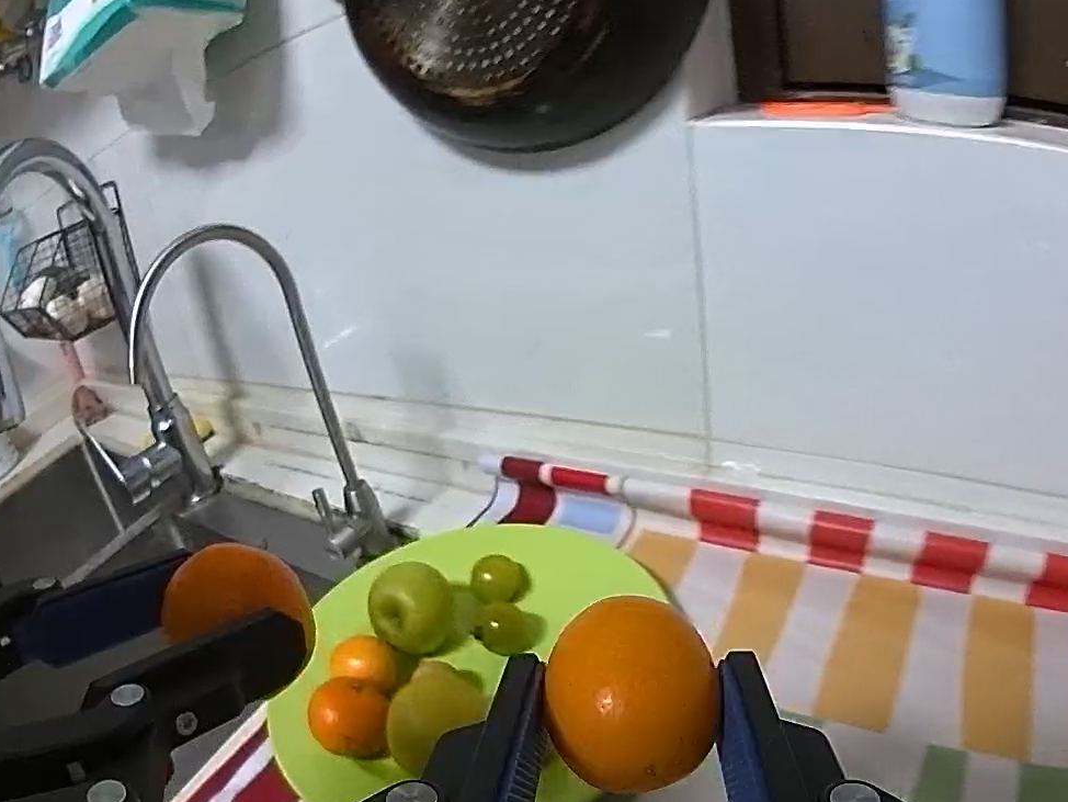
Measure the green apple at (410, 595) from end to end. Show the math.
Actual span ≈ 4.8 cm
Opposite edges: (410, 562), (410, 653)
Span in pixels = 653 − 562 = 91 px
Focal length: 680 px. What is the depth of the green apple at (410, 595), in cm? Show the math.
Depth = focal length × actual span / span in pixels = 680 × 4.8 / 91 = 35.9 cm
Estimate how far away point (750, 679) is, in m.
0.106
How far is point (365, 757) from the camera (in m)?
0.291
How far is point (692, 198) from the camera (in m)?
0.328
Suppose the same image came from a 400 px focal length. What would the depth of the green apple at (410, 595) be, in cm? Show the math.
Depth = focal length × actual span / span in pixels = 400 × 4.8 / 91 = 21.1 cm
